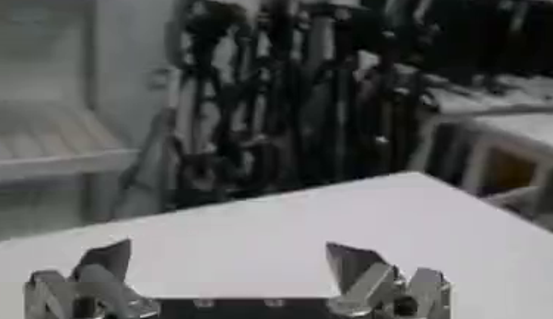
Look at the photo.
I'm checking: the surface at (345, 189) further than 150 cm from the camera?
no
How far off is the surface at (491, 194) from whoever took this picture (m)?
2.545 m from the camera.
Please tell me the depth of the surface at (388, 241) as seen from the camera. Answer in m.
It's roughly 0.745 m from the lens.
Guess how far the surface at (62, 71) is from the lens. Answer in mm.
1210 mm, roughly.
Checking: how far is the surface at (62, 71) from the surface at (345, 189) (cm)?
Somewhere around 80.3 cm.
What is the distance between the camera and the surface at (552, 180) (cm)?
Roughly 258.0 cm from the viewpoint.
